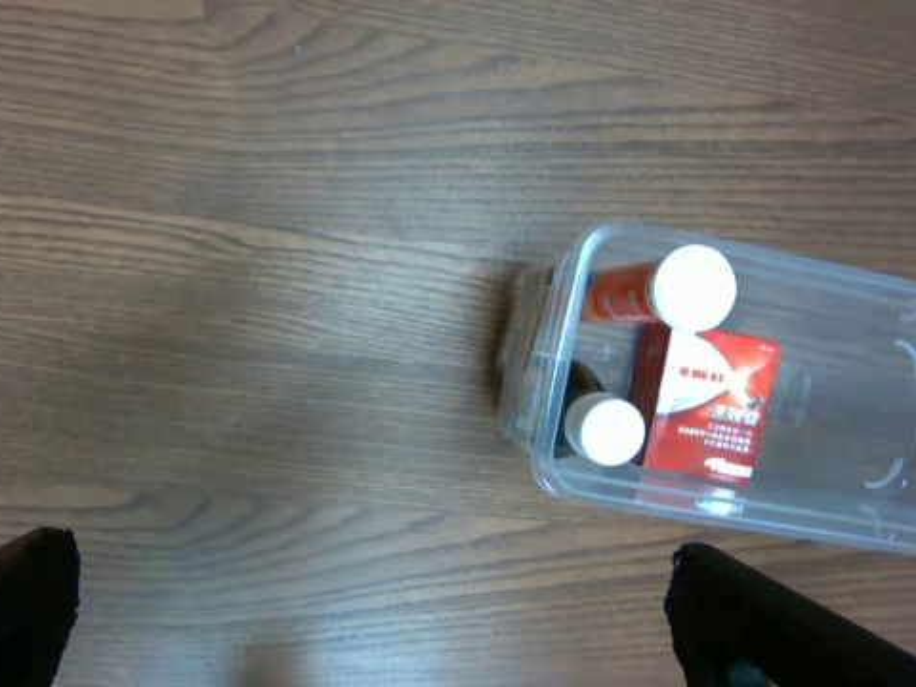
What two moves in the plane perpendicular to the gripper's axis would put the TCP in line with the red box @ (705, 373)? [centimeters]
right: 19.3 centimeters, then down: 9.9 centimeters
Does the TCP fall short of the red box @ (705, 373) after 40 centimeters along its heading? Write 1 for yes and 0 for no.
0
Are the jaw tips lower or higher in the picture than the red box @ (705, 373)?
lower
